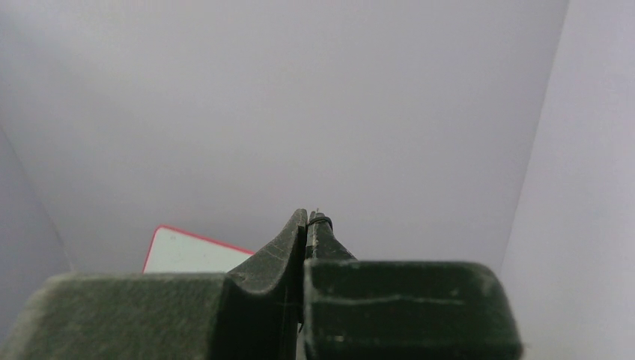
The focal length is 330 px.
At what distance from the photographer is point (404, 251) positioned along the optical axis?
0.782m

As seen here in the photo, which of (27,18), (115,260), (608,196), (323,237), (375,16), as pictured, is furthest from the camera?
(115,260)

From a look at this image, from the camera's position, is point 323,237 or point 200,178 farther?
point 200,178

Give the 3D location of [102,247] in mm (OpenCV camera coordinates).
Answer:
(-634, 199, 923)

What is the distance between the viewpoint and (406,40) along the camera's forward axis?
584mm

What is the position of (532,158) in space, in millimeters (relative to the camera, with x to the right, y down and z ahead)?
(407, -38, 626)

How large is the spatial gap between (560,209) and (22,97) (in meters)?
1.145

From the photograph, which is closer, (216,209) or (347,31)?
(347,31)

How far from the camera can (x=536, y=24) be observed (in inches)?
21.16

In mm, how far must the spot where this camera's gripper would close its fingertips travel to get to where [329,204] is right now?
612

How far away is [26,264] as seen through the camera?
0.841 meters

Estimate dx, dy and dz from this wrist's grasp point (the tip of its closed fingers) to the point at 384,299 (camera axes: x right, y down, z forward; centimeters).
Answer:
(1.2, -0.7, -11.7)

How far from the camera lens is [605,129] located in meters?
0.437

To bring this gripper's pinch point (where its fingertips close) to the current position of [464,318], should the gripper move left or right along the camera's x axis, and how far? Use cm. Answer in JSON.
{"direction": "right", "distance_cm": 1.9}

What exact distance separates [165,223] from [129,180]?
5.50 inches

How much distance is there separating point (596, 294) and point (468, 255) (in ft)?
1.046

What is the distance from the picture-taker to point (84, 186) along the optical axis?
33.04 inches

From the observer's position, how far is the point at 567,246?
50.9 cm

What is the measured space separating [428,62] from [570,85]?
22.6 centimetres

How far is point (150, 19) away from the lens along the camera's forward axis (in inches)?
25.08

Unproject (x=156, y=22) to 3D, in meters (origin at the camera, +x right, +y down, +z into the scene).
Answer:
(-0.331, -0.309, 0.637)

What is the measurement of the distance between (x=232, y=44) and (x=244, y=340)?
0.679m

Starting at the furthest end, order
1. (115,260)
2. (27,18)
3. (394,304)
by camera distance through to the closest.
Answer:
(115,260), (27,18), (394,304)

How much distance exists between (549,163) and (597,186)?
130mm

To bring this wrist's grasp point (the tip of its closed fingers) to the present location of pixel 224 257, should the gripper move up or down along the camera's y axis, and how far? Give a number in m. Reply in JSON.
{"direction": "down", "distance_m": 0.157}

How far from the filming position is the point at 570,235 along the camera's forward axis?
19.85 inches
